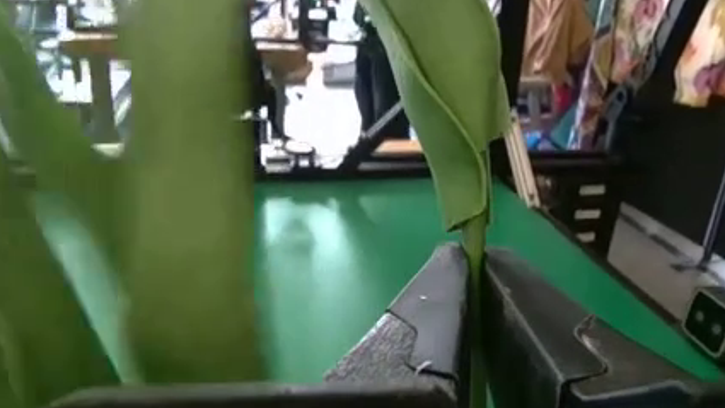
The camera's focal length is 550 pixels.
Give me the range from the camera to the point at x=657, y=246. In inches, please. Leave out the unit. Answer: 100.5
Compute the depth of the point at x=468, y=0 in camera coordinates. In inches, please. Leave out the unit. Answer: 3.8
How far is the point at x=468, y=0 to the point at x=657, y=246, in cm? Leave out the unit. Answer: 284.5
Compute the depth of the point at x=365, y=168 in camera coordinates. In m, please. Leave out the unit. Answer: 0.771
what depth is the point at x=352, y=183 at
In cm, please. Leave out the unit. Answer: 75.6
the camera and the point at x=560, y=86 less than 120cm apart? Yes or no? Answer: No.
